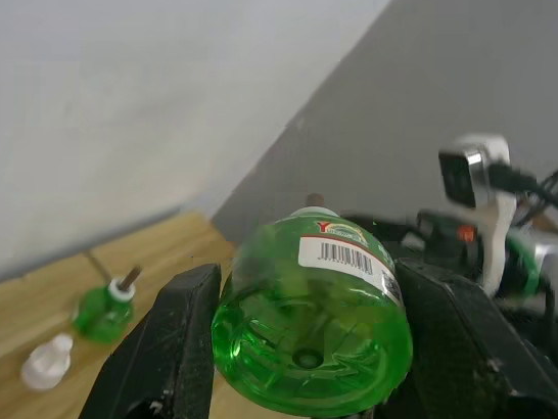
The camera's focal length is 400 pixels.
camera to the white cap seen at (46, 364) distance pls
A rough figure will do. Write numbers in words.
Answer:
twenty-eight centimetres
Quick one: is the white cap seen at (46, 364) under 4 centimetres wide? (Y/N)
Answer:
Y
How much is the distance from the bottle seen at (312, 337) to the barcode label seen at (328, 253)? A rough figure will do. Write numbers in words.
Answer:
two centimetres
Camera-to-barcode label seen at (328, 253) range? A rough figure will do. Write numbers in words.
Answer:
eight centimetres
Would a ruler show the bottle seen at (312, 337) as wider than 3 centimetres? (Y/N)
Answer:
Y
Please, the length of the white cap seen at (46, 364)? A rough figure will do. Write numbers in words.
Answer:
five centimetres
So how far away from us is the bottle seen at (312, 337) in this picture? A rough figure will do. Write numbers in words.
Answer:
nine centimetres
